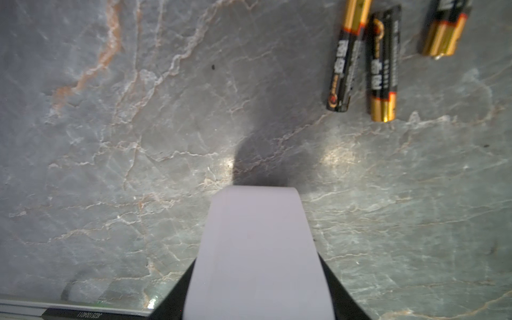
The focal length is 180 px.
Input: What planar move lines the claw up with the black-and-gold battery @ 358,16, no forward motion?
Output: 40mm to the right, 102mm up.
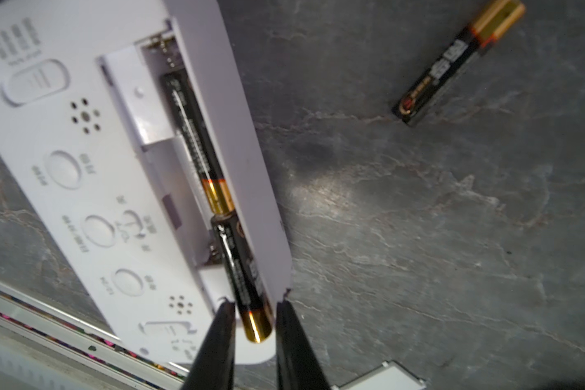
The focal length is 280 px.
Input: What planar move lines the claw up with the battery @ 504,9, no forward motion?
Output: 74mm to the right, 89mm up.
